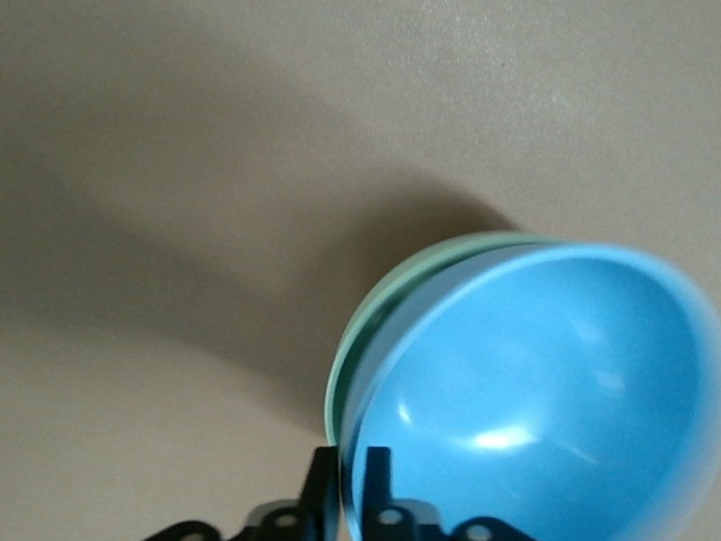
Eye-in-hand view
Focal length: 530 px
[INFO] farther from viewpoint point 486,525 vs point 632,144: point 632,144
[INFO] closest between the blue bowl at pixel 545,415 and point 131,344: blue bowl at pixel 545,415
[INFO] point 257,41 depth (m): 0.19
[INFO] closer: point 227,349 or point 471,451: point 471,451
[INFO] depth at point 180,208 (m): 0.21
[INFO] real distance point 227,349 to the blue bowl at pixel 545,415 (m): 0.14
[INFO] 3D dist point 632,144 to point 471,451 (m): 0.15
